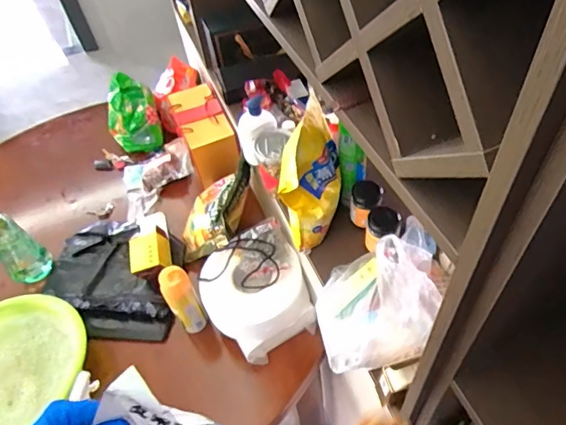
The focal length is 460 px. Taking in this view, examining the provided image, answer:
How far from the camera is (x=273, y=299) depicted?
3.327ft

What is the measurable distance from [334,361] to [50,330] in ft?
2.345

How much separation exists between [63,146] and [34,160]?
10.2cm

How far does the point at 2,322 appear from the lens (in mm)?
1138

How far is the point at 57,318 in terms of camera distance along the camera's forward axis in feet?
3.802

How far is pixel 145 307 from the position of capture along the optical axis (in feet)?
3.876

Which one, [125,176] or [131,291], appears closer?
[131,291]

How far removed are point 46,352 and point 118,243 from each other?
32.9cm

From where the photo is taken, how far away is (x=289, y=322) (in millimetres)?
1053

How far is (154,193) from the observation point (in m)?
1.421

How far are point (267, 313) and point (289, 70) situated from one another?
2.303 ft

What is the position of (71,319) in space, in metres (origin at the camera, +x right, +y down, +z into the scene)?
(-0.495, 0.248, 1.150)

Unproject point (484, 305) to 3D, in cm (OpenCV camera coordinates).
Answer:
(17.5, 8.1, 39.1)

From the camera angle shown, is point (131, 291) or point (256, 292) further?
point (131, 291)

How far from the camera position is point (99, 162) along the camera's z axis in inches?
61.00

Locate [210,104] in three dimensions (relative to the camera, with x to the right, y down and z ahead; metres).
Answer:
(-0.210, -0.317, 1.342)

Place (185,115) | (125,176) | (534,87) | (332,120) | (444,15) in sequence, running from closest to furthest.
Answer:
(534,87) < (444,15) < (332,120) < (185,115) < (125,176)

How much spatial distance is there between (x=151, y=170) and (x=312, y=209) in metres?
0.710

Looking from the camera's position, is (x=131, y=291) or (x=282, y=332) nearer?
(x=282, y=332)

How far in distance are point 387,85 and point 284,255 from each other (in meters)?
0.682

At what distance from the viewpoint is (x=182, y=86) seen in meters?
1.519

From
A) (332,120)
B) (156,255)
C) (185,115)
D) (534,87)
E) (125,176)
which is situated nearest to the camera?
(534,87)

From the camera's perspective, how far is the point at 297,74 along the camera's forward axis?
130.8cm
